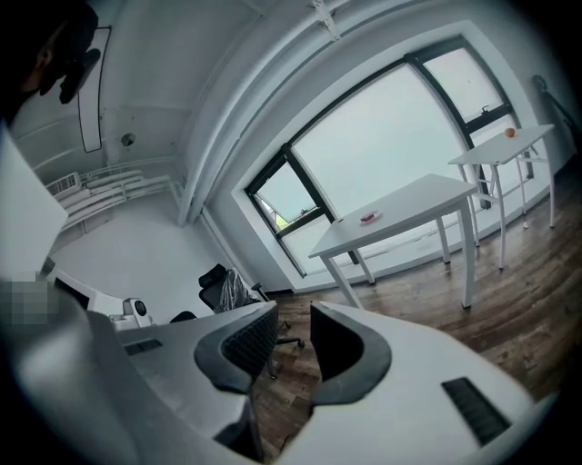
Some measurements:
Ranking pixel (235,303) and pixel (266,231) by depth, the farther comes out as pixel (266,231).
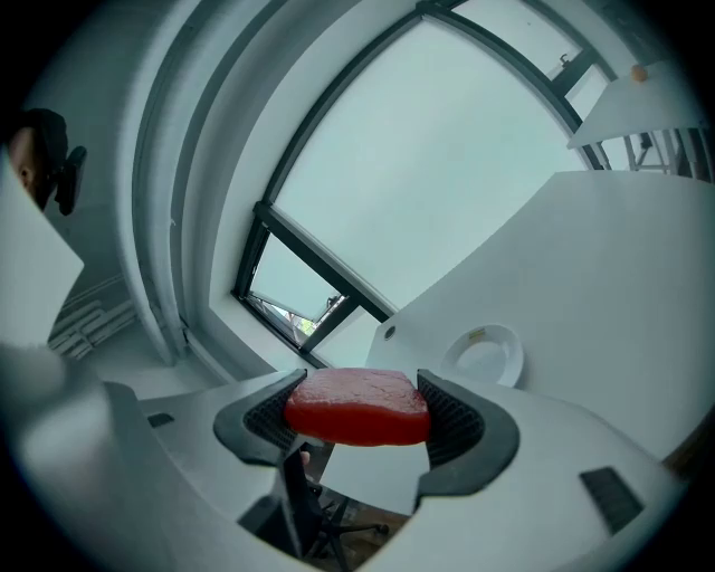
Ranking pixel (268,219) and pixel (407,184) by depth, the farther comes out as pixel (268,219).
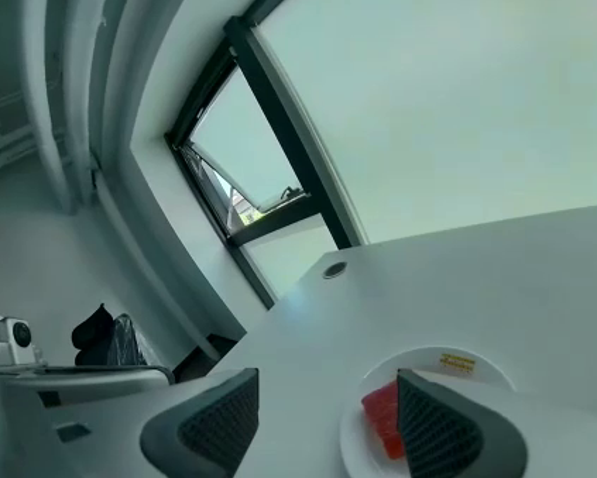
Ranking pixel (157,348) and pixel (236,148) by depth, the farther comes out as pixel (157,348).
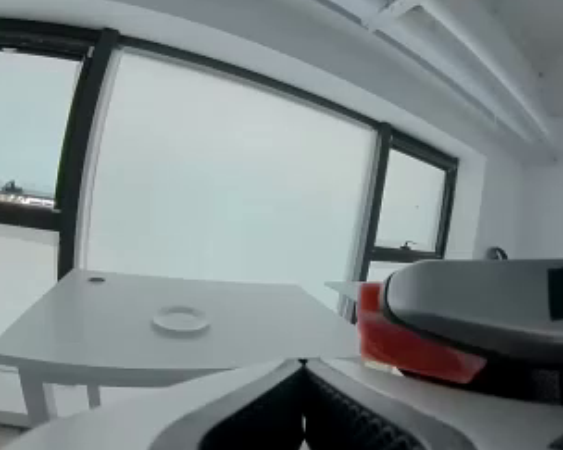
Ranking pixel (102,125) and pixel (549,89) by depth, the farther comes out as pixel (549,89).
